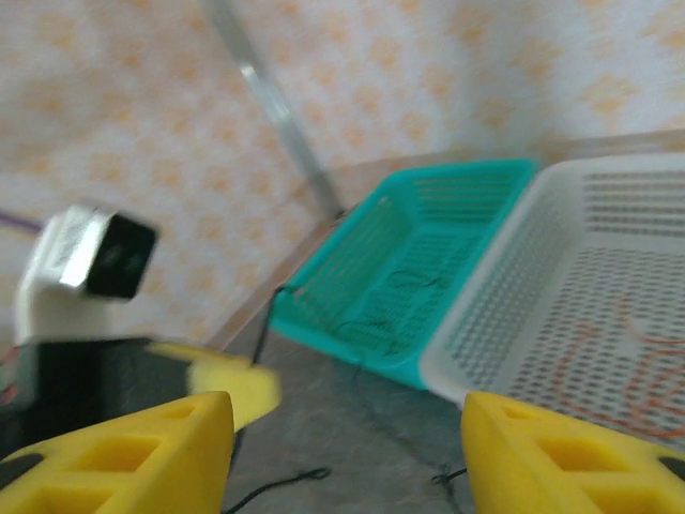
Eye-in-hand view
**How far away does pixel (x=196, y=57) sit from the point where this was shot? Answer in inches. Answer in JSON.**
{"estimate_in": 29.1}

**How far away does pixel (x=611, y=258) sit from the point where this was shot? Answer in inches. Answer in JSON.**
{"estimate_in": 19.6}

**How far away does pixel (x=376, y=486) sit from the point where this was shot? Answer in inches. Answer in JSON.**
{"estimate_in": 16.9}

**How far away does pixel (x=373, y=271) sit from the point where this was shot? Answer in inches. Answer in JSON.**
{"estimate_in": 26.7}

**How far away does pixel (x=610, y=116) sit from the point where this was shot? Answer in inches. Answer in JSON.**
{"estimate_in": 19.8}

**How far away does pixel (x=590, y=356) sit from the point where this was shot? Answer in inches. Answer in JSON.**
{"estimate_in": 16.6}

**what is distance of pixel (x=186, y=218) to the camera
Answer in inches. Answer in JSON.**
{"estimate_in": 29.8}

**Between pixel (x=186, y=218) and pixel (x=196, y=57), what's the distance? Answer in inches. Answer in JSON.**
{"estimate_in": 11.3}

